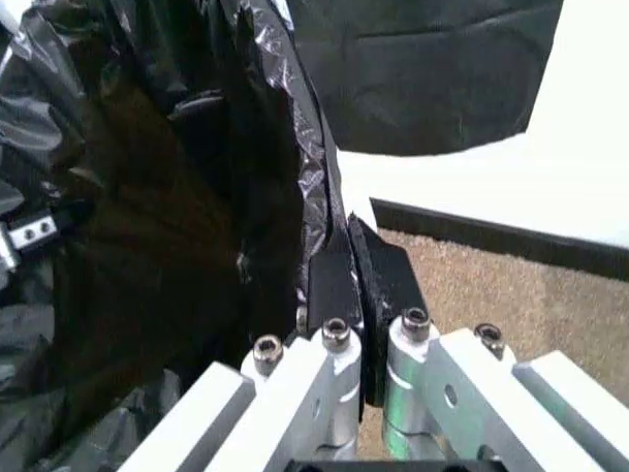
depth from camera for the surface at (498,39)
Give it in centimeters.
33.8 cm

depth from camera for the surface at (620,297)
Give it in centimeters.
50.6 cm

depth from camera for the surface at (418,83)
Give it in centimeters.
36.8 cm

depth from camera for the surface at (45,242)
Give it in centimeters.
22.5 cm

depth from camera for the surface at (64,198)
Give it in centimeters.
23.2 cm

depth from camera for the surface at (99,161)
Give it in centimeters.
23.4 cm

